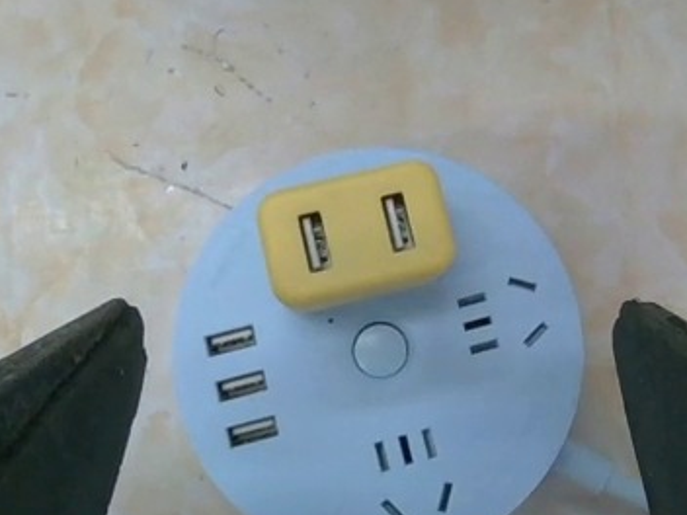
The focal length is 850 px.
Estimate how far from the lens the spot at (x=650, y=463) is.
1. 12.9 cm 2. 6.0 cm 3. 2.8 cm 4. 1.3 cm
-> 1
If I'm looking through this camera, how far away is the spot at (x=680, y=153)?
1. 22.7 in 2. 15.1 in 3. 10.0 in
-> 3
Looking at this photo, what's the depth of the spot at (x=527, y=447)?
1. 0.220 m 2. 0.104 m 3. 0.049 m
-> 1
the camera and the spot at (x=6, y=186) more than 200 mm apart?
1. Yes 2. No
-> 1
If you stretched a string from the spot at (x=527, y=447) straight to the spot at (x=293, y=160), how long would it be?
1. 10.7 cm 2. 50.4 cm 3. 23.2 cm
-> 1
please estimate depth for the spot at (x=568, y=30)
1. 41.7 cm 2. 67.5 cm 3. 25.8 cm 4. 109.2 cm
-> 3
